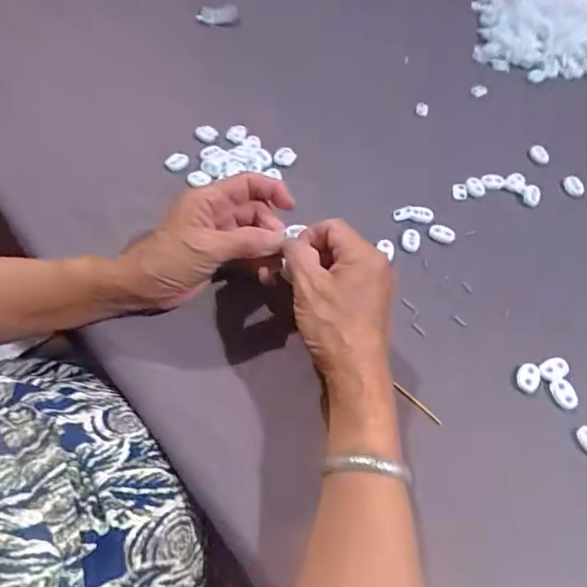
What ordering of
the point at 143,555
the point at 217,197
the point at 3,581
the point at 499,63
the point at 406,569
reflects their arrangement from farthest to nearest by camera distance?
1. the point at 499,63
2. the point at 217,197
3. the point at 143,555
4. the point at 406,569
5. the point at 3,581

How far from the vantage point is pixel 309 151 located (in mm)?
585

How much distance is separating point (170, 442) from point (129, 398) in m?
0.049

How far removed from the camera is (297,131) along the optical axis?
53.2 cm

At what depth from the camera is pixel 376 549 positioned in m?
0.250

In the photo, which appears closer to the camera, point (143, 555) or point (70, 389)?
point (143, 555)

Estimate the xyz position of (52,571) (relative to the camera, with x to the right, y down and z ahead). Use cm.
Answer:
(-11.6, 13.3, 21.9)

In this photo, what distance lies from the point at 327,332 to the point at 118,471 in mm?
161

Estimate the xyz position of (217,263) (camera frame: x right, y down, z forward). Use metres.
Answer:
(-0.053, -0.021, 0.329)

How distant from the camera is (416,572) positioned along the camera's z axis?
24.8 cm

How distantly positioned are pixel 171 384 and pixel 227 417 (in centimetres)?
5.1

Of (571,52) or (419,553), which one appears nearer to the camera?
(419,553)

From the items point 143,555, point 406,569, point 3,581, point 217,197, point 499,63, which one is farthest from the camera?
point 499,63

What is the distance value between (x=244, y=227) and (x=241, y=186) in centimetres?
3.4

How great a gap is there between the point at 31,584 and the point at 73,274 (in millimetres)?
196

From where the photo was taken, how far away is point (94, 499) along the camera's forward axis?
26.9cm

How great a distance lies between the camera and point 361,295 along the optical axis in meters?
0.290

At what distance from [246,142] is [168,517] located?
346 mm

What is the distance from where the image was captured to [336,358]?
277 mm

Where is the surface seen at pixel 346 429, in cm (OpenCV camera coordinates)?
(3.0, 7.8, 26.4)

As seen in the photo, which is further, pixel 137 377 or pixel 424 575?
pixel 137 377

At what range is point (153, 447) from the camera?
0.331 metres

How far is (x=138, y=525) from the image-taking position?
0.286 meters
